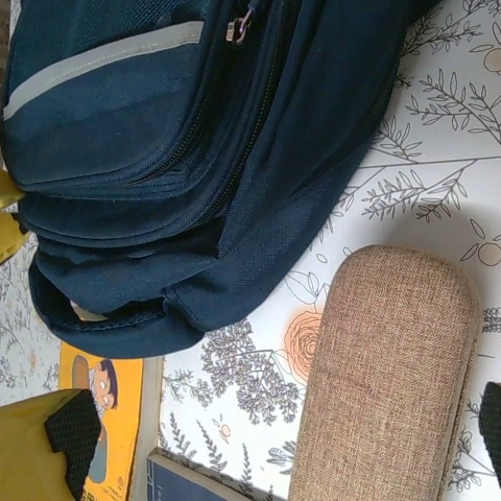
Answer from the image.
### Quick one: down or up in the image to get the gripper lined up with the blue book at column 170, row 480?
Down

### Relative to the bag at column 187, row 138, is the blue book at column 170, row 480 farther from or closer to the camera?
Farther

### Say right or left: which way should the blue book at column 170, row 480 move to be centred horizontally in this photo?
Right

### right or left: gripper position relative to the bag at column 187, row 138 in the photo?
Right

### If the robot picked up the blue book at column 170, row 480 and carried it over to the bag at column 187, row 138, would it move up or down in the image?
Up

